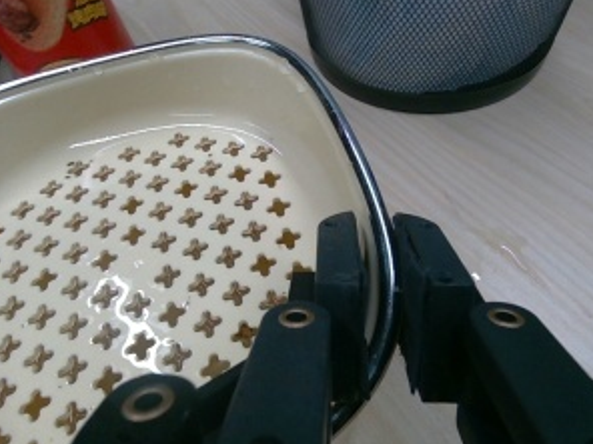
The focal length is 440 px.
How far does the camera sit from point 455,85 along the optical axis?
0.922 feet

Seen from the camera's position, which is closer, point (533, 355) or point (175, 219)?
point (533, 355)

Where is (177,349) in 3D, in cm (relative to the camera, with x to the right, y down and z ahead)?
(-3.9, 4.2, 14.8)

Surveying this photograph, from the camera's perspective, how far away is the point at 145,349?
0.150 metres

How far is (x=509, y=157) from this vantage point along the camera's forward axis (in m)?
0.266

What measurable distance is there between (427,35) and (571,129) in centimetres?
11.6

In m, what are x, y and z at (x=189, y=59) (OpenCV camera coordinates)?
(-0.047, -0.073, 0.198)

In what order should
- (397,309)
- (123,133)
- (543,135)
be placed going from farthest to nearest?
(543,135)
(123,133)
(397,309)

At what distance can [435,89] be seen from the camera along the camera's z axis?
28.4 cm

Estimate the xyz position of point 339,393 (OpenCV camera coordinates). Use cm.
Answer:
(0.8, 3.2, 8.0)

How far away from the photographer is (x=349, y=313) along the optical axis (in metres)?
0.078

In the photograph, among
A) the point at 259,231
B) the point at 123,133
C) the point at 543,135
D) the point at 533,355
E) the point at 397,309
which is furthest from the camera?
the point at 543,135

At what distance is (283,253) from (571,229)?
0.172 metres

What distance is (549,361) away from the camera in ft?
0.193

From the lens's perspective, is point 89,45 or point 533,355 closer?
point 533,355

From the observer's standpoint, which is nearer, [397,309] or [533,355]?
[533,355]

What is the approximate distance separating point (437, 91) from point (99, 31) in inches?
8.12

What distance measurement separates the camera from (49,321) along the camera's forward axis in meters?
0.169

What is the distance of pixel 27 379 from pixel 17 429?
0.060ft

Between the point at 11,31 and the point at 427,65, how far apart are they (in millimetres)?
230

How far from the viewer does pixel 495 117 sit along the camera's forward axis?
28.6cm

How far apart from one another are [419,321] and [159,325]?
107 millimetres

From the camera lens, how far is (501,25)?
24.7 cm
